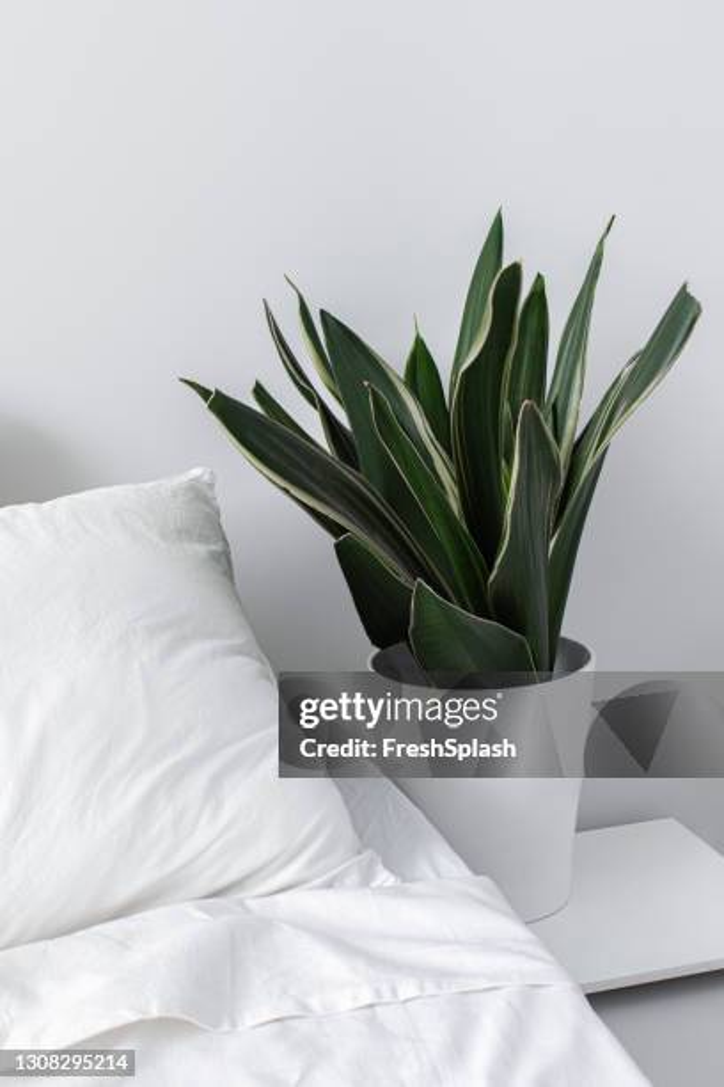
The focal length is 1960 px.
Can you tell how far the cylindrical planter is from the camera? 1.42 m
Tell me how far into the scene the potted plant located at (464, 517) sits, measured from the camera. 1.43 m
Report the point-to-point distance between the dark green leaf located at (487, 418) and the potted plant located at (464, 517). 0.07 m
What's the camera depth reading for the dark green leaf located at (487, 418)? 1.41 m
